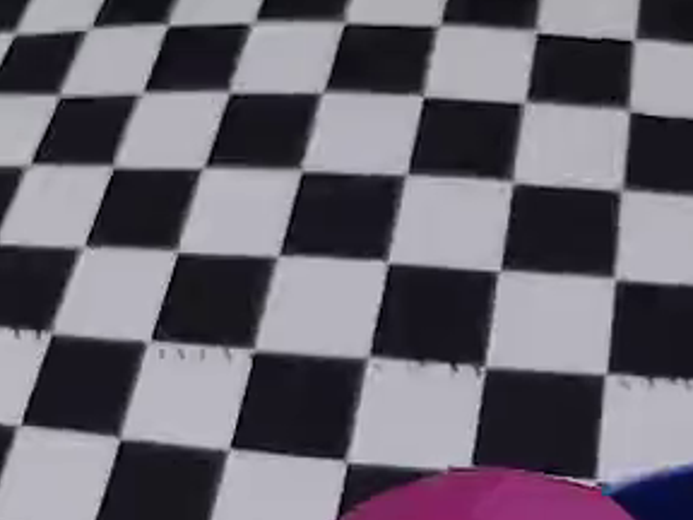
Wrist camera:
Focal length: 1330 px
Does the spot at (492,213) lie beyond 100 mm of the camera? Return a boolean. True
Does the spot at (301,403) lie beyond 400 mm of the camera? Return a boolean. False
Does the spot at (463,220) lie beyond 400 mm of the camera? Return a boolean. False
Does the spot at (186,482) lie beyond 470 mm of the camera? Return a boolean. False
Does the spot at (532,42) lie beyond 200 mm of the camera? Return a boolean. True
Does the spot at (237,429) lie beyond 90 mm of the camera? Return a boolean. True
